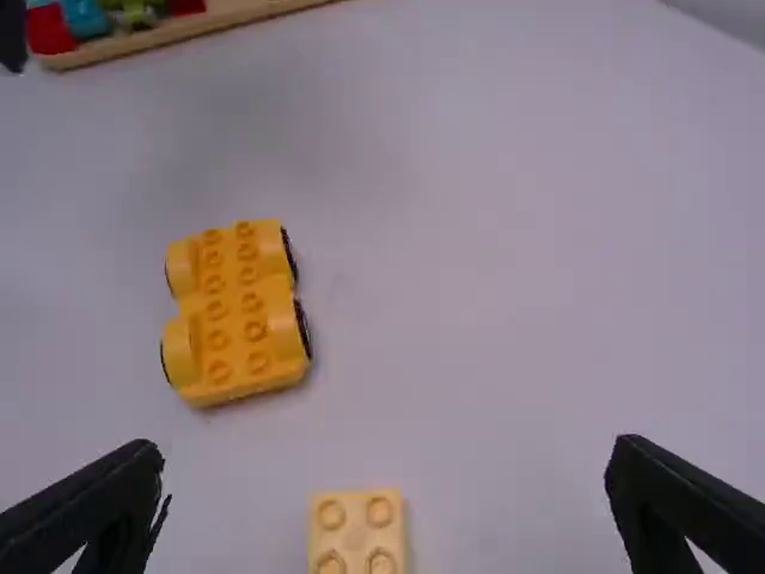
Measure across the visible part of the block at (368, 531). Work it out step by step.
Actual size ≈ 3.3 cm
Endpoints: (308, 531), (408, 531)
Size in pixels = 408 - 308 = 100 px
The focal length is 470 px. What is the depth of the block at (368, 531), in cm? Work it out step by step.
Distance = focal length · actual size / size in pixels = 470 · 3.3 / 100 = 15.5 cm
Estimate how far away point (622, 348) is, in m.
0.209
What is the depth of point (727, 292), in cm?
22.3
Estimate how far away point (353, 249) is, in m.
0.256
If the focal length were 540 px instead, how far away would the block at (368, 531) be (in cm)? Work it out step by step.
Distance = focal length · actual size / size in pixels = 540 · 3.3 / 100 = 17.8 cm
